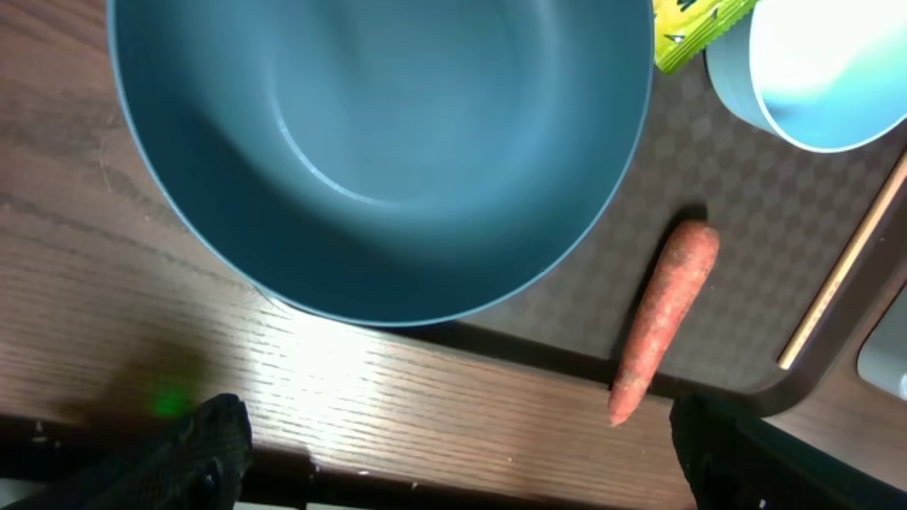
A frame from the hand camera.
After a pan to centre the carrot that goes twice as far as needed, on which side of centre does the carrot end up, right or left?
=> left
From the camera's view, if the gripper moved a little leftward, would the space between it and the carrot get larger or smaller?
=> larger
